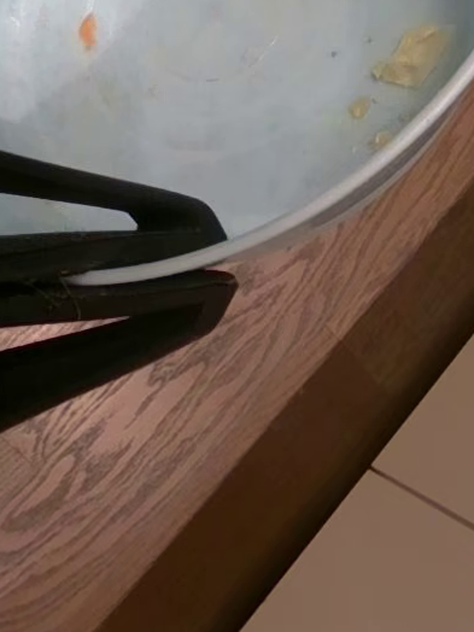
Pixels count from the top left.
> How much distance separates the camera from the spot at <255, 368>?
approximately 82.1 cm
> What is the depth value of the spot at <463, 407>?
approximately 72.6 cm
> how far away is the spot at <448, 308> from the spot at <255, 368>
approximately 24.4 cm
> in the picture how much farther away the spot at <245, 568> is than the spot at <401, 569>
approximately 20.0 cm
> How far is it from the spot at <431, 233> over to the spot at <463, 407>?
approximately 23.5 cm
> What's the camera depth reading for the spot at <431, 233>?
approximately 88.6 cm
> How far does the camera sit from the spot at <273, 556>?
approximately 86.1 cm
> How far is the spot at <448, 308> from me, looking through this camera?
approximately 90.7 cm
